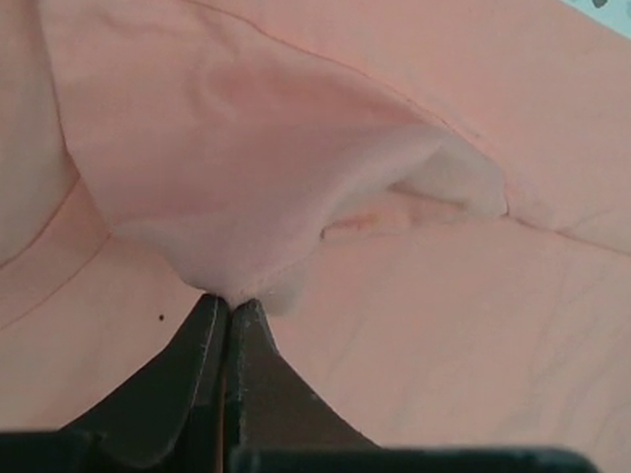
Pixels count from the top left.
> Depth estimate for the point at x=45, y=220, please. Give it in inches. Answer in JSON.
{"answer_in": 8.3}
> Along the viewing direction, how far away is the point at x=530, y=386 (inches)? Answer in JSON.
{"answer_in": 13.9}
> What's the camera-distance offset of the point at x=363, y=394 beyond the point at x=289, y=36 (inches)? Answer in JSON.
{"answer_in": 2.4}
